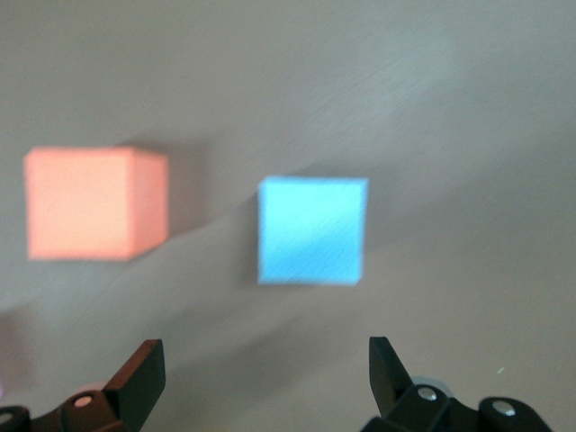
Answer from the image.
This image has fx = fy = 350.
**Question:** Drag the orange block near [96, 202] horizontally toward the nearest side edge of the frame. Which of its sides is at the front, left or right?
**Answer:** left

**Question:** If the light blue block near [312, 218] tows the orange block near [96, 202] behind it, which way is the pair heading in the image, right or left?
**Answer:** right

